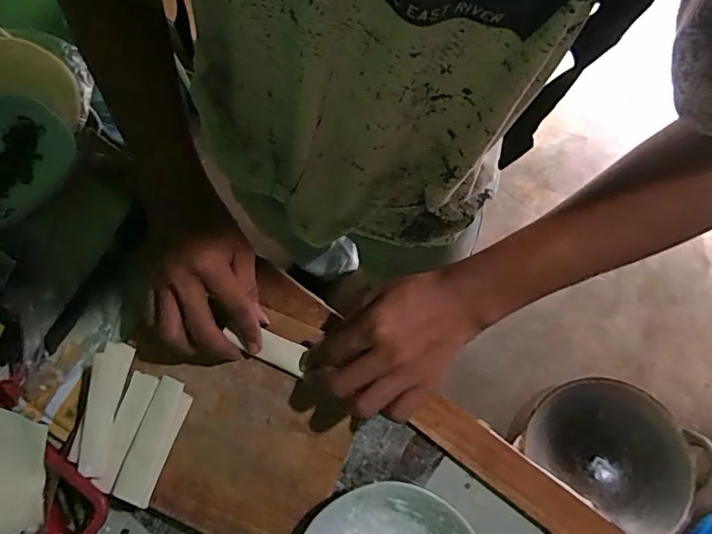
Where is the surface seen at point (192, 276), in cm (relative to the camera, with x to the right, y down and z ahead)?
(-13.0, 0.6, 38.4)

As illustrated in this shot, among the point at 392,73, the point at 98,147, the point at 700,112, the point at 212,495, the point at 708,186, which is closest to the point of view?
the point at 392,73

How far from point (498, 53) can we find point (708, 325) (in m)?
1.412

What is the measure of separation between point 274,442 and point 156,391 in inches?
4.40

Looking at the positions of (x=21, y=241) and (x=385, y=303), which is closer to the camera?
(x=385, y=303)

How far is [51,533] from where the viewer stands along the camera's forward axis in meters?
0.400

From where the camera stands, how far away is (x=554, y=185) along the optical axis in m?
1.381

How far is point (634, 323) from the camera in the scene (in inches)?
53.45

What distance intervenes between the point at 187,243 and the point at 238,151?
0.158 m

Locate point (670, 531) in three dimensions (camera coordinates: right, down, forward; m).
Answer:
(0.669, 0.565, 1.176)

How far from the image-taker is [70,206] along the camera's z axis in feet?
1.539

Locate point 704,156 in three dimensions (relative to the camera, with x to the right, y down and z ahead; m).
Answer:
(0.227, -0.075, 0.346)

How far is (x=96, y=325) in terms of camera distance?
46.7 centimetres

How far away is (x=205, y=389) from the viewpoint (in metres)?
0.435

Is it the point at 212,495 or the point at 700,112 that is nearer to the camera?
the point at 700,112

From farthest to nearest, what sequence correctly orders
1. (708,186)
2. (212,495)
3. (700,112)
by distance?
(212,495) → (708,186) → (700,112)

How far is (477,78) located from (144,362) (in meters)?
0.356

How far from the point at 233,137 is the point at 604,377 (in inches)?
45.79

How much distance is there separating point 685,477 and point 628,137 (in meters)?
0.802

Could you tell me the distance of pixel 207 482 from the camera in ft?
1.410

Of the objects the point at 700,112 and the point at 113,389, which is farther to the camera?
the point at 113,389

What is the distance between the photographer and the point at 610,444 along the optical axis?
1.267 m

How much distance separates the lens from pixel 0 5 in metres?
0.603
